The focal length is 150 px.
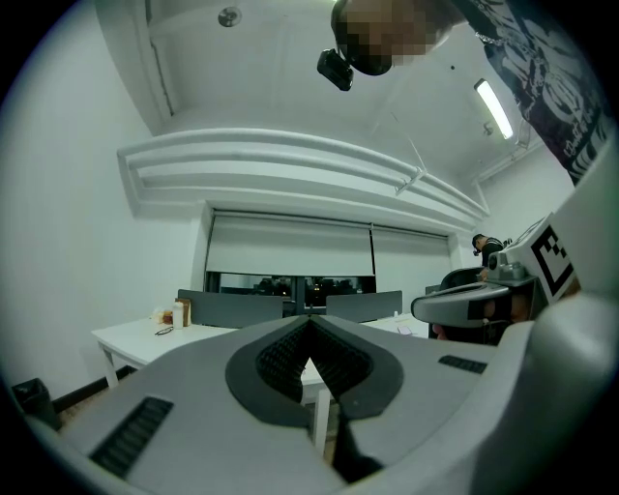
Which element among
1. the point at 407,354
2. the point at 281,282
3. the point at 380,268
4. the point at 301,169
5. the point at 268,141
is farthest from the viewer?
the point at 380,268

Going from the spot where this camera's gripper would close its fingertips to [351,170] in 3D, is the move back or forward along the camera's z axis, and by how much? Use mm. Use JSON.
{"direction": "forward", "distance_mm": 1015}

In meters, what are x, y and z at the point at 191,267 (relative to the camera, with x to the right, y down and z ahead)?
(-0.946, 0.168, 0.987)

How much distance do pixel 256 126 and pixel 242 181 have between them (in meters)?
0.765

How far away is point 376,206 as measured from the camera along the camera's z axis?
154.0 cm

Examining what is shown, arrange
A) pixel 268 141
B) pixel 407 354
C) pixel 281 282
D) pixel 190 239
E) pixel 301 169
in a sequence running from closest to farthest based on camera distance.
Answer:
pixel 407 354, pixel 268 141, pixel 190 239, pixel 301 169, pixel 281 282

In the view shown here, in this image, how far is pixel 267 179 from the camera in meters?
1.220

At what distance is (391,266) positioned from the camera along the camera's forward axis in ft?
5.393

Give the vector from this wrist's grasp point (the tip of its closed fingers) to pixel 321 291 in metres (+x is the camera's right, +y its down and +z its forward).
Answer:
(0.118, 0.413, 1.360)

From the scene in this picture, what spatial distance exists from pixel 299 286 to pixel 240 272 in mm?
574

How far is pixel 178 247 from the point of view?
0.994 m

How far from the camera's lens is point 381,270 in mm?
1602

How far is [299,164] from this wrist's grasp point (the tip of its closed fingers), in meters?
1.189

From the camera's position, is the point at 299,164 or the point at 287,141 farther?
the point at 299,164

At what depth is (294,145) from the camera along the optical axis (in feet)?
2.916

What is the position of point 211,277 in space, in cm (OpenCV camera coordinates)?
(-93.8, 30.1, 123.0)

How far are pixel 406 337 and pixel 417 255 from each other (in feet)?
7.439

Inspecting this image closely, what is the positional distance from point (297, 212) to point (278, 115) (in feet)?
3.662

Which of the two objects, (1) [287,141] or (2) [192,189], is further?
(2) [192,189]

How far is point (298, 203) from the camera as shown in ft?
4.323

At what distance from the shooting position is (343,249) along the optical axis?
154.4cm

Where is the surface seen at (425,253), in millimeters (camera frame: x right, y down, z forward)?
(1715, 107, 1837)

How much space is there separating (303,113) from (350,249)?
157.8 cm

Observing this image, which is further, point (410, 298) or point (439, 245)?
point (439, 245)

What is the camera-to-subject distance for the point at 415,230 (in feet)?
6.028

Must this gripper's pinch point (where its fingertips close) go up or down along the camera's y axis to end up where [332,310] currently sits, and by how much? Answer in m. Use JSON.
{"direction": "down", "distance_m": 0.452}

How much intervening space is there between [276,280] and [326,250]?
0.597 metres
